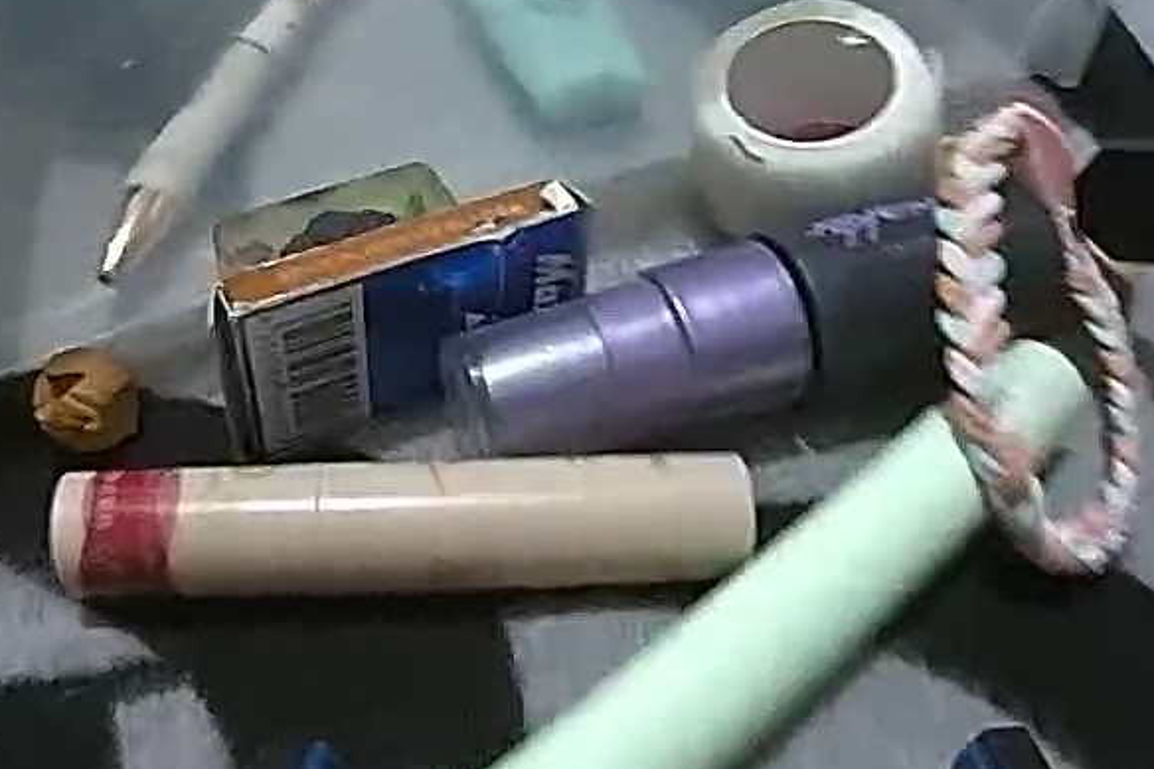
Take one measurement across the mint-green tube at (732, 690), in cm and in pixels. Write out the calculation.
Physical size ≈ 1.6 cm
Edge pixels: (678, 623), (769, 735)
Apparent size = √((769 - 678)² + (735 - 623)²) = 144 px
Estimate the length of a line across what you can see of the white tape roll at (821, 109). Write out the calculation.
Physical size ≈ 3.9 cm
Edge pixels: (691, 148), (932, 71)
Apparent size = √((932 - 691)² + (148 - 71)²) = 253 px
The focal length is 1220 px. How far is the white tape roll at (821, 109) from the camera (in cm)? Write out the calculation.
Distance from the camera = focal length · physical size / apparent size = 1220 · 3.9 / 253 = 18.8 cm
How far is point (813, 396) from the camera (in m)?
0.17
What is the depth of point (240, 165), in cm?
15.7
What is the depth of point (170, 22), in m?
0.13
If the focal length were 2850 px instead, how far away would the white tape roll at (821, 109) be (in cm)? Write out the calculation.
Distance from the camera = focal length · physical size / apparent size = 2850 · 3.9 / 253 = 43.9 cm
